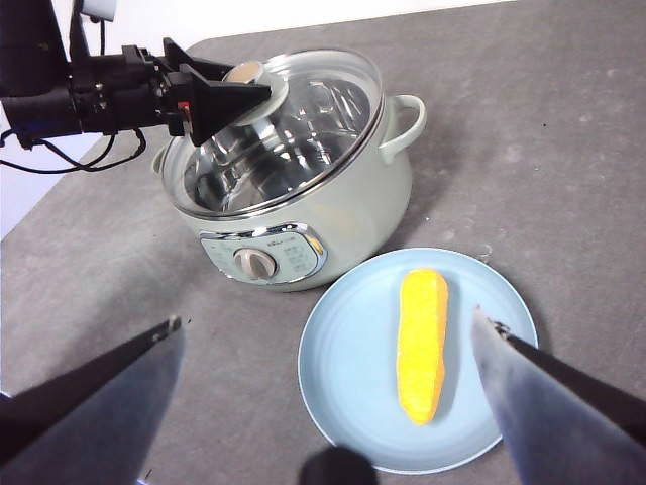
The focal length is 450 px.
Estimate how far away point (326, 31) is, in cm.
84.9
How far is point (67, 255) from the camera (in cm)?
67.7
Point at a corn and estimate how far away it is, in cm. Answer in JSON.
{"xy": [425, 290], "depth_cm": 38.8}
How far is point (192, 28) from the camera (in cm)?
100.0
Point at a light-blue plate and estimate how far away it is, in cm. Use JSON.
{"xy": [348, 341], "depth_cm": 42.5}
